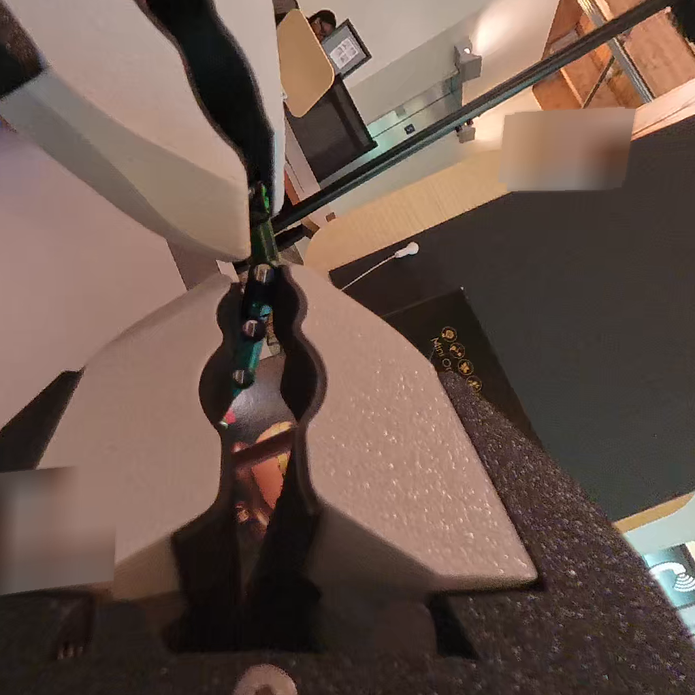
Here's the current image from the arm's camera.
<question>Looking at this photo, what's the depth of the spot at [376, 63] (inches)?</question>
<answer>190.5 inches</answer>
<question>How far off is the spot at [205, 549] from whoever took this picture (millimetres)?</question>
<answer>69 millimetres</answer>
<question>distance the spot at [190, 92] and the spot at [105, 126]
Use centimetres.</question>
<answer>1.8 centimetres</answer>
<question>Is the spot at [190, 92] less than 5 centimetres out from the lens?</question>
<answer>No</answer>
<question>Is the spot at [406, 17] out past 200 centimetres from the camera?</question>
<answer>Yes</answer>
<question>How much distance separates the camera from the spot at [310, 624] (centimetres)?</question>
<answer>26.1 centimetres</answer>
